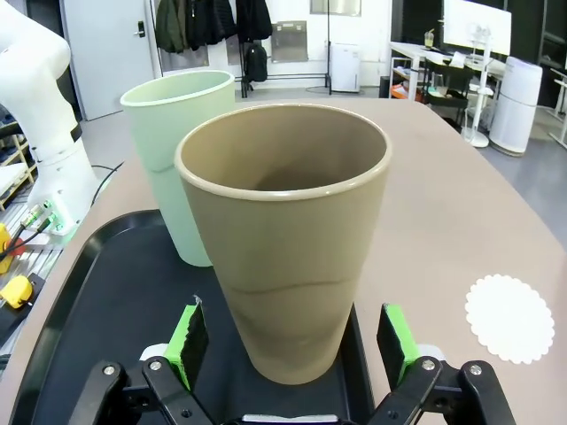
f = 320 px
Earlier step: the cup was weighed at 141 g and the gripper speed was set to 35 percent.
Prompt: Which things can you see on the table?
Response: I can see a brown cup, a pale green cup, a black tray and a white scalloped disc.

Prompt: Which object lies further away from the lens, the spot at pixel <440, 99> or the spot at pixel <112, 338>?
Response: The spot at pixel <440, 99>

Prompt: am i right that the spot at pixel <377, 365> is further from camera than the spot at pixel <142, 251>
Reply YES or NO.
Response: NO

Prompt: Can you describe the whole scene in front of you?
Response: My open gripper is facing a brown cup, with a pale green cup behind it, by a black tray on a table. A white scalloped disc lies to the right on the tabletop. Behind the table is a room with a white robot arm, clothes hanging on a rack, and a desk with a monitor.

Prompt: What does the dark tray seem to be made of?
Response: Probably black plastic.

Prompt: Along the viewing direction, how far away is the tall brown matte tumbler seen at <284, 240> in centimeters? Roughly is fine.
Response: Roughly 10 cm

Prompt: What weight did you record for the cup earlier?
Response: 141 g.

